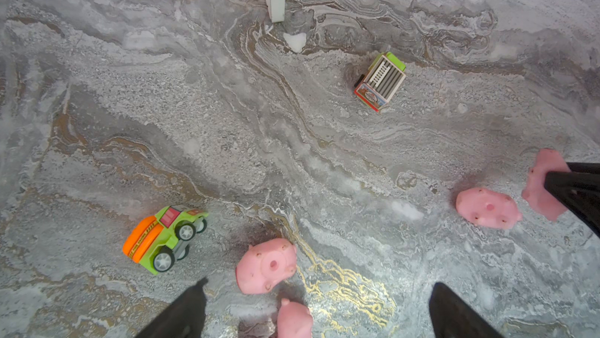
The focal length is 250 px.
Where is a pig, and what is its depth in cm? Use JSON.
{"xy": [485, 206], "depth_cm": 22.0}
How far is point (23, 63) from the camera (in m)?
0.191
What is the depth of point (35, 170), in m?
0.187
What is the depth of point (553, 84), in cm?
28.0
